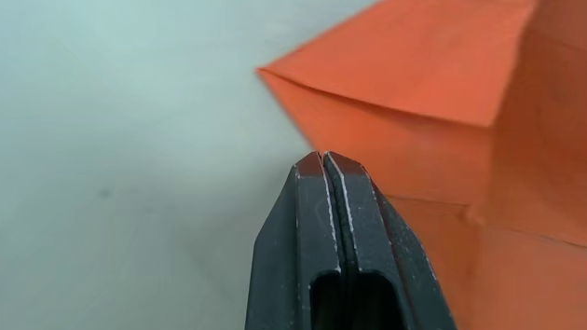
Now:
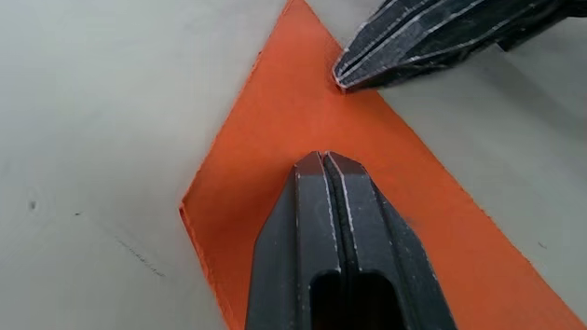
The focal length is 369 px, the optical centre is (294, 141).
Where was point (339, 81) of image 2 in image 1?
moved
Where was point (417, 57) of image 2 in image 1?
moved
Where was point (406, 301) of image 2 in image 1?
on the gripper
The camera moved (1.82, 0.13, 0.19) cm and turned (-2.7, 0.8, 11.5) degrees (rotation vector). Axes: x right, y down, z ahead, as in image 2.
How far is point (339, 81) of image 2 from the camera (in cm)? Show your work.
In image 1: it moved, so can't triangulate
Estimated depth ≈ 11.2 cm
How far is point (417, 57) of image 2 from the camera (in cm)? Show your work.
In image 1: it moved, so can't triangulate
Estimated depth ≈ 10.4 cm
